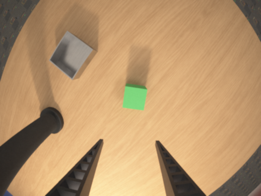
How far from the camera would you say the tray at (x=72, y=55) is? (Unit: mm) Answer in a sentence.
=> The distance between the lens and the tray at (x=72, y=55) is 329 millimeters.
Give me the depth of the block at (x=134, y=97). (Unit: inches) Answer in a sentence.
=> From where the picture was taken, the block at (x=134, y=97) is about 12 inches away.
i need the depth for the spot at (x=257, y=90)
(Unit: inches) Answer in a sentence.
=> Measured from the camera, the spot at (x=257, y=90) is 14 inches away.
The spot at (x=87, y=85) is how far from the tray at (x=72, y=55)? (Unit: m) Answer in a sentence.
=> The estimated distance from the spot at (x=87, y=85) to the tray at (x=72, y=55) is 0.10 meters.
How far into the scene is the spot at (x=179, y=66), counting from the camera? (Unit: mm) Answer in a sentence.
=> The spot at (x=179, y=66) sits 337 millimeters from the camera.
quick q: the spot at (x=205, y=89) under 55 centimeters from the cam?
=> Yes.
